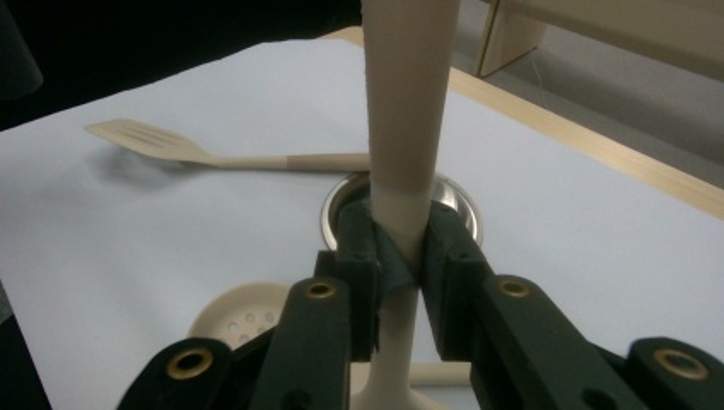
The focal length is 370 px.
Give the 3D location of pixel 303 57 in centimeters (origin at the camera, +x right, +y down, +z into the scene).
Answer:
(-8.6, -21.7, 54.6)

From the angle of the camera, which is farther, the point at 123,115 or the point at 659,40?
the point at 659,40

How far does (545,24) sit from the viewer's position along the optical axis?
1.951 m

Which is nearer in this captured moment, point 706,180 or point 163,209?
point 163,209

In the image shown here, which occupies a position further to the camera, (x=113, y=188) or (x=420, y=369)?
(x=113, y=188)

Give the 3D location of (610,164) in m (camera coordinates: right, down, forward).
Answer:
(0.295, -0.047, 0.436)

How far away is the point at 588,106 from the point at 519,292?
2.011m

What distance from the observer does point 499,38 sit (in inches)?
66.10

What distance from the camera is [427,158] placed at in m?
0.070

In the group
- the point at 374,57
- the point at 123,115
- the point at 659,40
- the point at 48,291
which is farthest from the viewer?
the point at 659,40

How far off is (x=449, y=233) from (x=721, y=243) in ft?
1.320

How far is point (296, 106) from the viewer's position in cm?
46.2

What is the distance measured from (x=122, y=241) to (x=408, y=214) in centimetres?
32.7

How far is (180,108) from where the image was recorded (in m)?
0.450

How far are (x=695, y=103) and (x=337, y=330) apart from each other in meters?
2.396

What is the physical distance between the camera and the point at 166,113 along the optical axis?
44.2 centimetres

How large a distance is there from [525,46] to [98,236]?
2089 mm

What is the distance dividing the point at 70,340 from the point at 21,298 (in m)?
0.062

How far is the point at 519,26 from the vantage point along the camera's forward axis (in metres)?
1.738

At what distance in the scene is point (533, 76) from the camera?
187.4 centimetres

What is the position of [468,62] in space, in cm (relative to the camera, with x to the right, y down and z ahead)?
(53.2, -70.7, 183.6)

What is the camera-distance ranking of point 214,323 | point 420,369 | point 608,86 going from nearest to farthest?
1. point 214,323
2. point 420,369
3. point 608,86

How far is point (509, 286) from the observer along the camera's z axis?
2.80 inches
